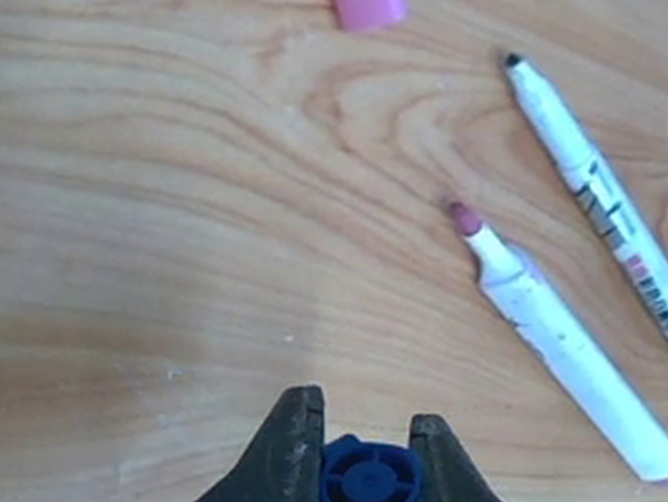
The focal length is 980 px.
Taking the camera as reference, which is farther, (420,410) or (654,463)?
(654,463)

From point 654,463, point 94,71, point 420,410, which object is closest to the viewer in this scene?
point 94,71

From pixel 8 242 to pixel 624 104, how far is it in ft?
0.509

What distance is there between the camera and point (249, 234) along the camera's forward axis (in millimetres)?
181

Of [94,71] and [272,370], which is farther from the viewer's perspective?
[272,370]

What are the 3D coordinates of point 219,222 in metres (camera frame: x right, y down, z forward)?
(-0.020, -0.005, 0.177)

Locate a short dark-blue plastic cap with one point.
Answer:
[365,490]

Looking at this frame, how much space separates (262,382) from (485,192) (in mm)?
68

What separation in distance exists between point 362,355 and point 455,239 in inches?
1.33

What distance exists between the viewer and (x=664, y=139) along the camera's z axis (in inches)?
10.03

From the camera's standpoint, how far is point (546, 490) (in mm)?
239

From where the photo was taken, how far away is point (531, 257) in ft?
0.746

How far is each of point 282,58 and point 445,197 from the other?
0.049m

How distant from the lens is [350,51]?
191mm

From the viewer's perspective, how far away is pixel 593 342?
0.757 ft

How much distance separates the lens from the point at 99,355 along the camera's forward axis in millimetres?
165

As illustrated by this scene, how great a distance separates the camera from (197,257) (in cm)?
17.5

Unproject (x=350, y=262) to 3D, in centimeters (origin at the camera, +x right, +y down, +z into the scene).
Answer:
(0.3, 0.2, 19.5)
